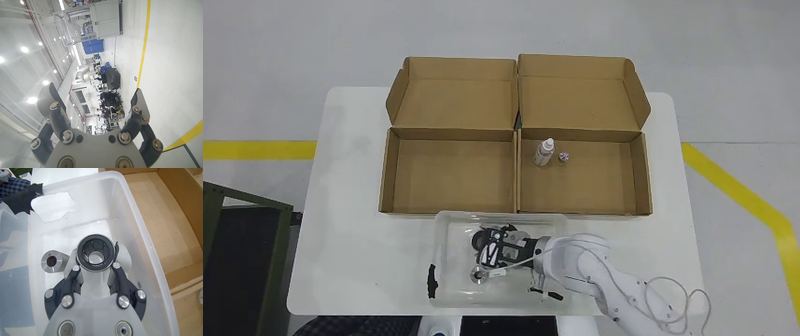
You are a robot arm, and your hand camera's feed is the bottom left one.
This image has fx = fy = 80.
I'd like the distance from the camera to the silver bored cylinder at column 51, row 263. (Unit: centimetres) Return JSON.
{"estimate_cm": 12.9}
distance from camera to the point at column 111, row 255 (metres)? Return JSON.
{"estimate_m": 0.103}
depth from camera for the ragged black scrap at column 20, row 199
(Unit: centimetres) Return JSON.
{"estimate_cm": 10.4}
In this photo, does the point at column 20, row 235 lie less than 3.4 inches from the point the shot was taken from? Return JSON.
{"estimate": false}
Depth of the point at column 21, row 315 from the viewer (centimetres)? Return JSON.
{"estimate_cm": 14.7}
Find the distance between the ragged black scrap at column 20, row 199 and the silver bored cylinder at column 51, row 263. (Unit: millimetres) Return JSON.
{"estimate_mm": 108}
